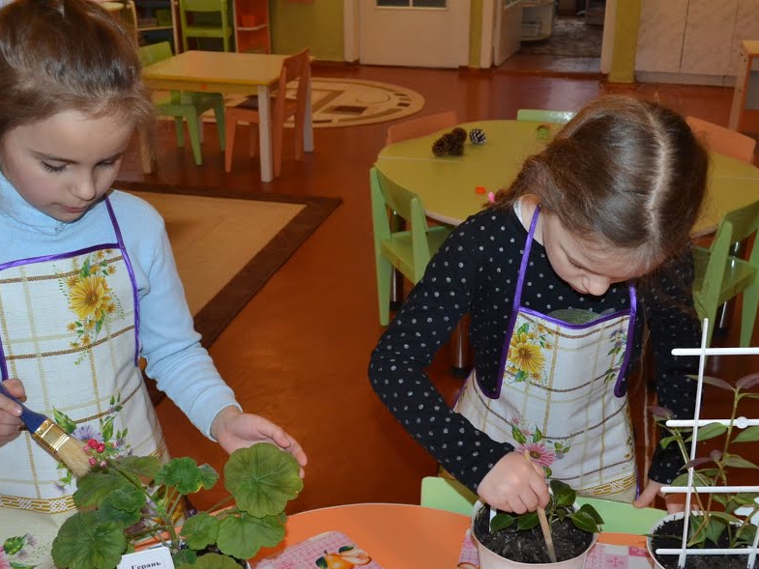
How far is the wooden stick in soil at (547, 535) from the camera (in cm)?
104.0
